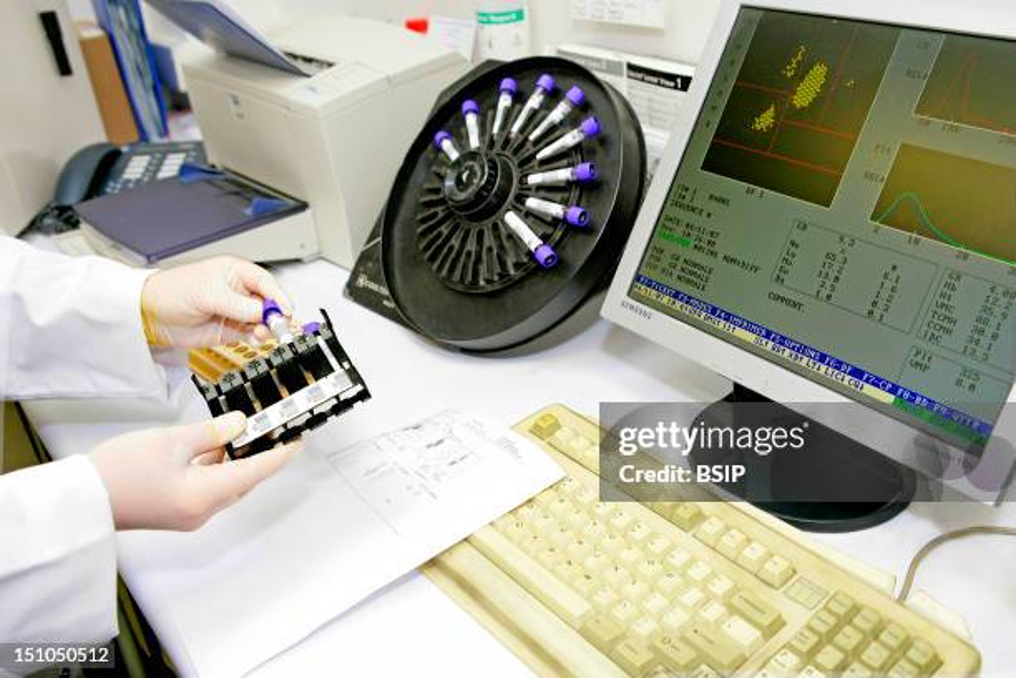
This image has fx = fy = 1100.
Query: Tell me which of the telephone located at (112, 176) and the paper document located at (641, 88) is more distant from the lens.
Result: the telephone
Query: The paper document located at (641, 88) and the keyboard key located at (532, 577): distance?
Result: about 0.595 metres
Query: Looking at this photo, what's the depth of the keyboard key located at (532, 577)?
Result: about 0.850 metres
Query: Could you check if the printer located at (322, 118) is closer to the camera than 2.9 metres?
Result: yes
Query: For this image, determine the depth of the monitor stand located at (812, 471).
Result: about 0.951 metres
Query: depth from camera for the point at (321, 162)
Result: about 1.235 metres
